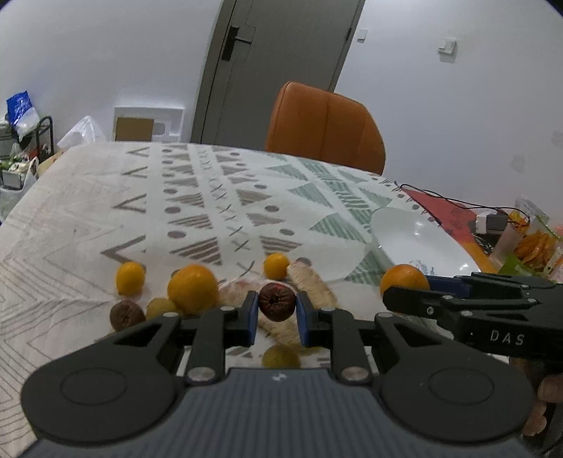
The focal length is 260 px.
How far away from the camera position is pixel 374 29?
3.840ft

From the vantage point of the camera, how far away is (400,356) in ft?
0.207

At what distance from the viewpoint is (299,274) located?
0.725ft

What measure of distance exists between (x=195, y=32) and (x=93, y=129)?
80.7 cm

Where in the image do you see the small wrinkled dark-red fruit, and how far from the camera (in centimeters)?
[277,301], 14.2 centimeters

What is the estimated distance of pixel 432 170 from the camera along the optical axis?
0.976 meters

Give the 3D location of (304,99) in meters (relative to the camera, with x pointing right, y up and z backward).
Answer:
(0.077, 0.410, -0.712)

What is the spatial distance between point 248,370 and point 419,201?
2.184 ft

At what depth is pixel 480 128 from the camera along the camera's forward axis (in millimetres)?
723

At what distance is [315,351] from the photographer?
19.0 centimetres

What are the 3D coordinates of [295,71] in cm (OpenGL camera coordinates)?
(10.5, 106.0, -145.9)

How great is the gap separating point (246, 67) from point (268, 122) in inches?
16.18

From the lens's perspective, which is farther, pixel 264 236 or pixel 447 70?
pixel 447 70

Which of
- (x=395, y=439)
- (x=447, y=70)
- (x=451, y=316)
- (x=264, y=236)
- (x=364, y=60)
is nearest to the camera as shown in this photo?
(x=395, y=439)

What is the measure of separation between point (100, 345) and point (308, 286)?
171 mm

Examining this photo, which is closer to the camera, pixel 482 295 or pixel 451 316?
pixel 451 316

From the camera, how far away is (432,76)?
0.889 m

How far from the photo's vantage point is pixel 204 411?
45mm
